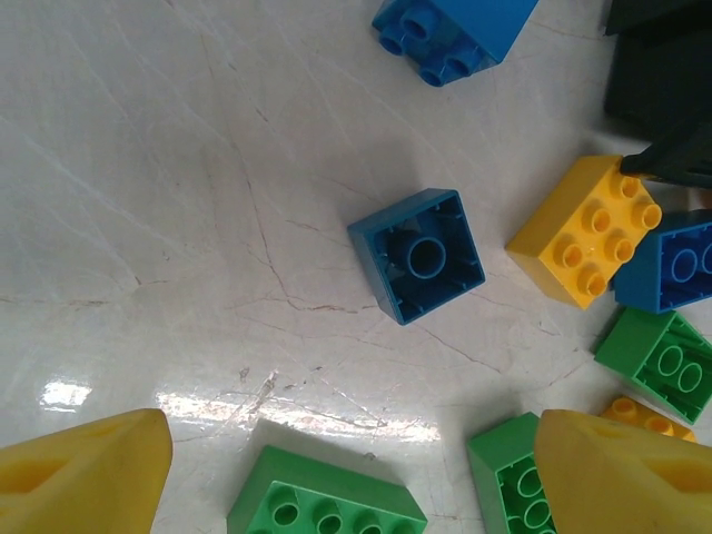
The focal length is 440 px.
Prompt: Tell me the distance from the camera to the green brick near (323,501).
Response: About 5.6 inches.

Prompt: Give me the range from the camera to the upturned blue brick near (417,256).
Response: About 5.5 inches.

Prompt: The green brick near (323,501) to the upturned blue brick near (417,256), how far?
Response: About 3.4 inches.

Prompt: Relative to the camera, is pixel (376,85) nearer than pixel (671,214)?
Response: Yes.

